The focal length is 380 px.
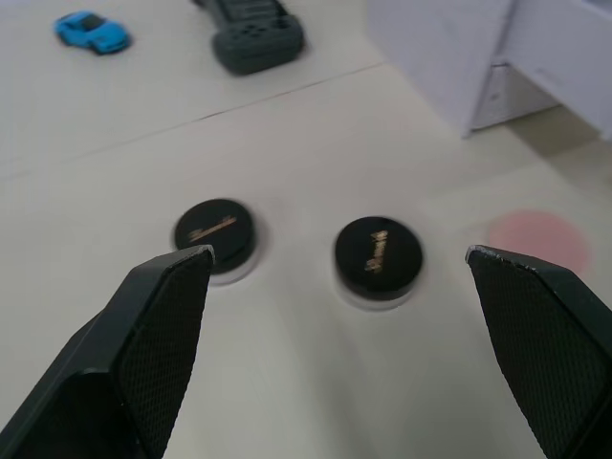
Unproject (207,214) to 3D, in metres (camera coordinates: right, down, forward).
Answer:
(-0.063, -0.008, 0.246)

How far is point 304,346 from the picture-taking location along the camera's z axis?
21.0 cm

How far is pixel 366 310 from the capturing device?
0.221m

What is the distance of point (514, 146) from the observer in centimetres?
29.3

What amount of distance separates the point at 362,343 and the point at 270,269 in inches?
2.99

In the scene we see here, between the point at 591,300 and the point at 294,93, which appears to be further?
the point at 294,93

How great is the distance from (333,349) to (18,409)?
6.72 inches

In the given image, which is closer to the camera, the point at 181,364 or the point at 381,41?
the point at 181,364

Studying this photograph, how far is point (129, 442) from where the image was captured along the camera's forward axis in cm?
6.0

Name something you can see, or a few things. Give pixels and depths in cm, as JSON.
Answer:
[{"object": "blue toy car", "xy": [92, 32], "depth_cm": 41.1}]

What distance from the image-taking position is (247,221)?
239 millimetres

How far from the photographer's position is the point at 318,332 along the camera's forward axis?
21.5cm

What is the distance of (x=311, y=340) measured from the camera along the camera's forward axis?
21.2 centimetres

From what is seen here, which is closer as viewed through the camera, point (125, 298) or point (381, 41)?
point (125, 298)

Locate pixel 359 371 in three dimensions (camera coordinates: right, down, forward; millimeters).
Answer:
(29, 76, 198)

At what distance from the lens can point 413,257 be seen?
8.47 inches

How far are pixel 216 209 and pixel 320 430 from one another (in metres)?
0.144
